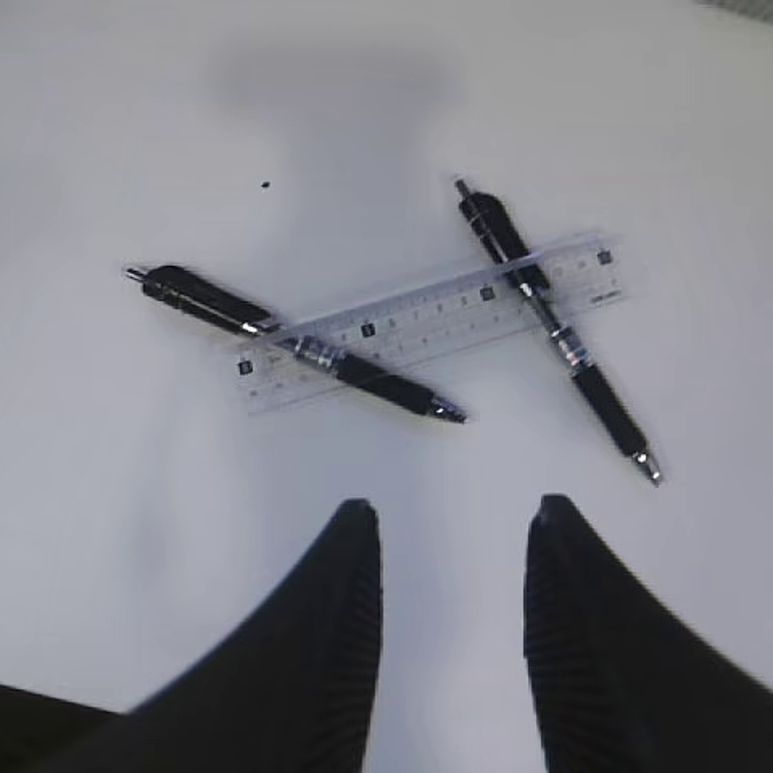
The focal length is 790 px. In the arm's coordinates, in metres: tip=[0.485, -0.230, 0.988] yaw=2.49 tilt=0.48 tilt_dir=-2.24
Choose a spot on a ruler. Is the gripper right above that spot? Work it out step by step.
Ruler: at (451, 314)
Going straight down, the gripper lands at: (435, 443)
Gap right in the picture ≈ 0.006 m
Gap up in the picture ≈ 0.051 m
Picture right, in the arm's axes = (cos(yaw), sin(yaw)) = (cos(2.49), sin(2.49)) = (-0.795, 0.606)
Picture up, in the arm's axes = (-sin(yaw), cos(yaw)) = (-0.606, -0.795)
Move = gap right * picture right + gap up * picture up = 0.006 * (-0.795, 0.606) + 0.051 * (-0.606, -0.795) = (-0.036, -0.037) m
New position = tip + move = (0.485, -0.230) + (-0.036, -0.037) = (0.449, -0.267) m
Length of the move = sqrt((-0.036)^2 + (-0.037)^2) = 0.052 m
Lined up (within 0.02 m)? 0.052 >= 0.02, so no
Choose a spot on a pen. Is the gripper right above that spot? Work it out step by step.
Pen: at (173, 285)
Going straight down, the gripper lands at: (435, 443)
Gap right in the picture ≈ -0.104 m
Gap up in the picture ≈ 0.063 m
Picture right, in the arm's axes = (cos(yaw), sin(yaw)) = (cos(2.49), sin(2.49)) = (-0.795, 0.606)
Picture up, in the arm's axes = (-sin(yaw), cos(yaw)) = (-0.606, -0.795)
Move = gap right * picture right + gap up * picture up = -0.104 * (-0.795, 0.606) + 0.063 * (-0.606, -0.795) = (0.045, -0.113) m
New position = tip + move = (0.485, -0.230) + (0.045, -0.113) = (0.530, -0.343) m
Length of the move = sqrt(0.045^2 + (-0.113)^2) = 0.122 m
Lined up (within 0.02 m)? 0.122 >= 0.02, so no
